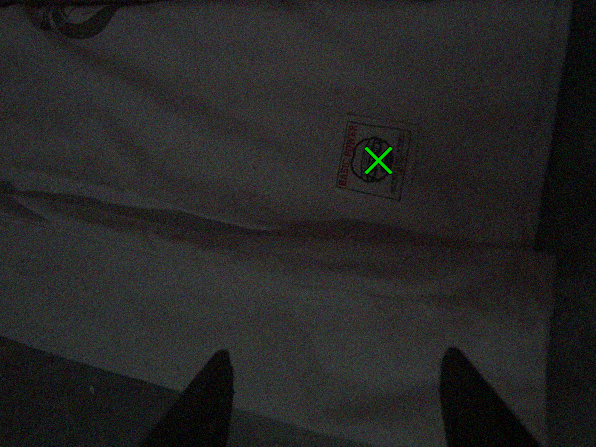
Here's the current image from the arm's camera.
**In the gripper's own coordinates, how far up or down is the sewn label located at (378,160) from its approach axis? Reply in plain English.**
Relative to where the jaws point in the wrist view, the sewn label located at (378,160) is 12 millimetres up.

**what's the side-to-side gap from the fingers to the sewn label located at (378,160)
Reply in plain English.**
Lining my fingers up with the sewn label located at (378,160) takes a sideways move of 27 millimetres to the right.

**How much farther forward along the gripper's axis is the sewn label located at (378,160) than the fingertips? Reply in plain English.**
The fingertips would draw even with the sewn label located at (378,160) after a forward move of 105 millimetres.

